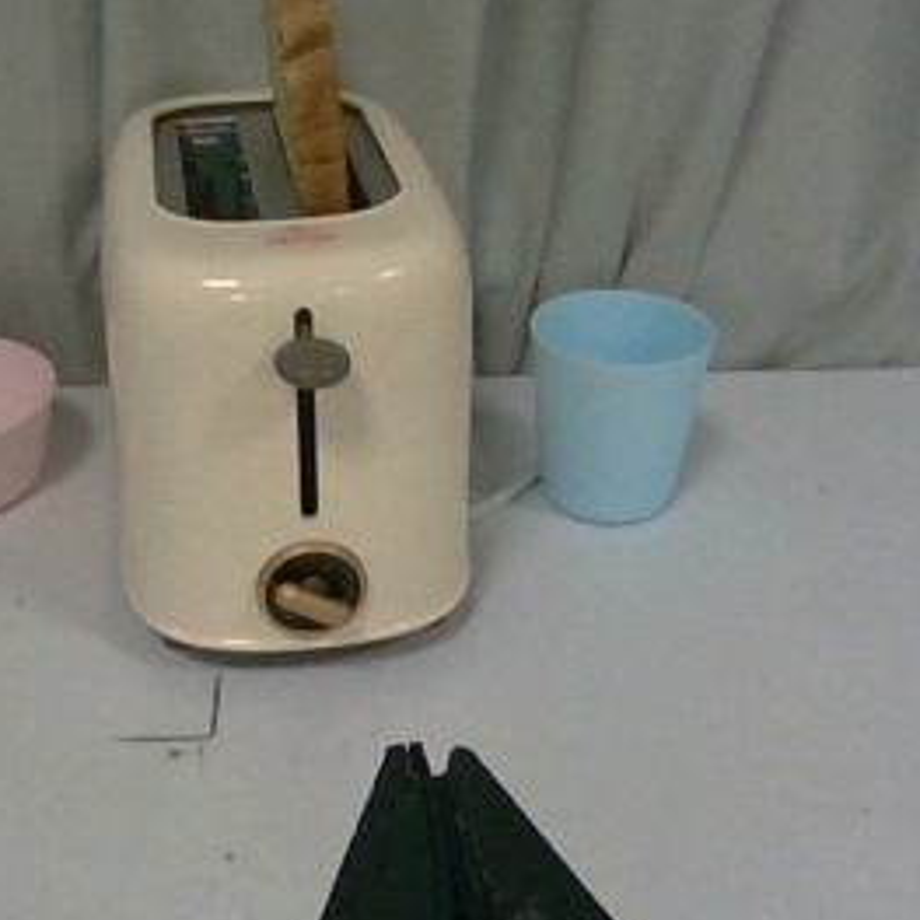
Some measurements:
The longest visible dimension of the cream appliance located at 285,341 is 17.7 cm.
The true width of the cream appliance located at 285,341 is 12.3 cm.
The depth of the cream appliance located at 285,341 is 44.8 cm.
